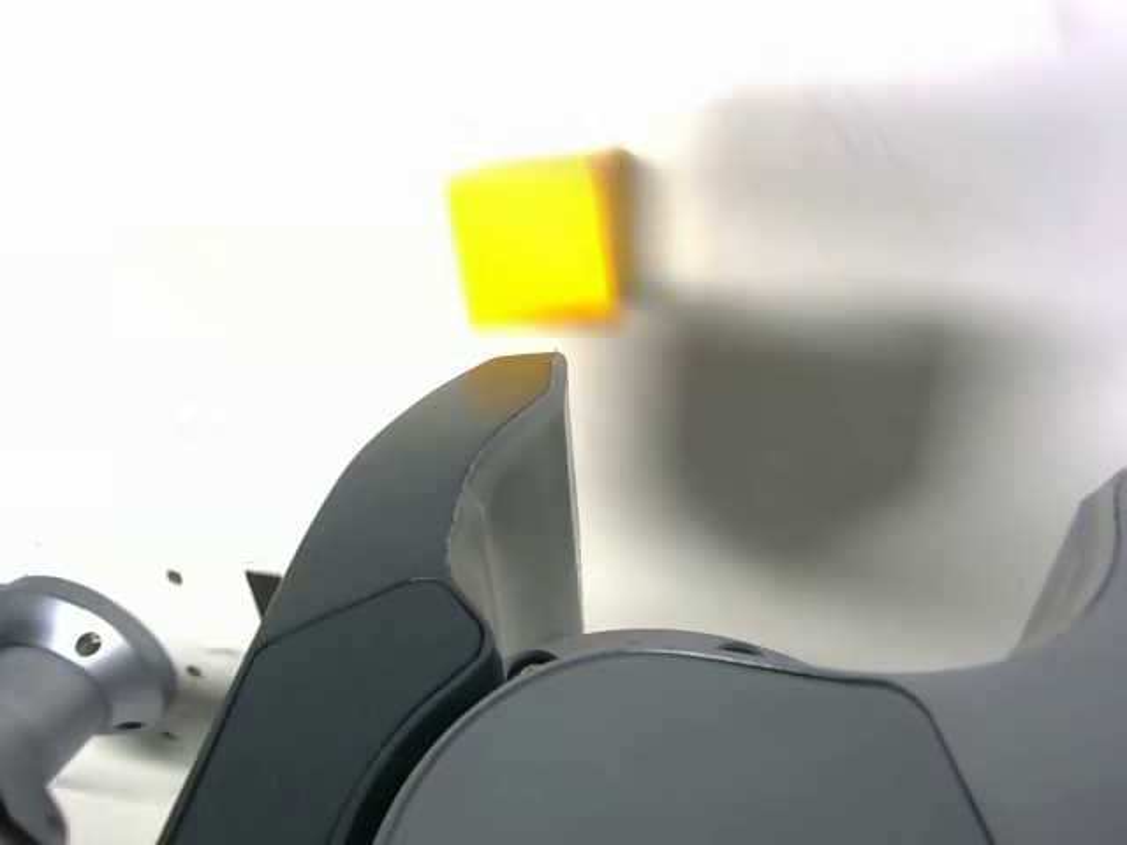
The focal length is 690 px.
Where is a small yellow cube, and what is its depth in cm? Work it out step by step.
Position in the image: (541, 238)
Endpoints: (535, 161), (555, 326)
Size in the image = √((555 − 535)² + (326 − 161)²) = 166 px
True size ≈ 4.2 cm
Distance from the camera = focal length × true size ÷ size in the image = 690 × 4.2 ÷ 166 = 17.5 cm
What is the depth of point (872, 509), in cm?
23.2
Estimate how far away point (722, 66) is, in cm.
17.9
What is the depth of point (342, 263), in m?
0.229
